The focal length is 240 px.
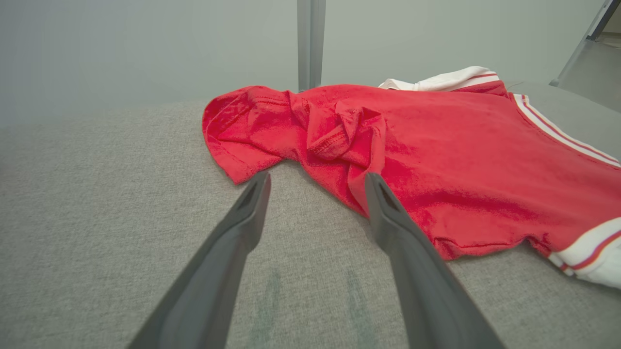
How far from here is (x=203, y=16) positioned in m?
0.467

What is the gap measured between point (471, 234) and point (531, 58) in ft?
3.201

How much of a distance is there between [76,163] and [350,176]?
0.244 metres

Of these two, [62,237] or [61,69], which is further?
[61,69]

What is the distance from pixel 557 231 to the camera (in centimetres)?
15.4

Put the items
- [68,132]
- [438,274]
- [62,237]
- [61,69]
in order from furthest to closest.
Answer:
[61,69] → [68,132] → [62,237] → [438,274]

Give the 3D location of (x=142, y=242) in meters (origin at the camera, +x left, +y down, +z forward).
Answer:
(0.110, 0.049, 0.154)

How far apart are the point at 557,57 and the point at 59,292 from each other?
1.297m

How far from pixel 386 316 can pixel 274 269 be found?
0.225 ft

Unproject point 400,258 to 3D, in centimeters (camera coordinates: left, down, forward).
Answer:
(-2.9, 2.9, 7.5)

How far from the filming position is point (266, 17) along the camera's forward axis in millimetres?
506

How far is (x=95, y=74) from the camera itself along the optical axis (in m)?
0.478

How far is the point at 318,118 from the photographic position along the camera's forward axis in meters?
0.202

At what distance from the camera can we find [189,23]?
18.43 inches

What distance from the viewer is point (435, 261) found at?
0.222ft

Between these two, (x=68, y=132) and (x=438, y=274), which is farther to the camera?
(x=68, y=132)

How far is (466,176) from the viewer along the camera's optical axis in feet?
0.614
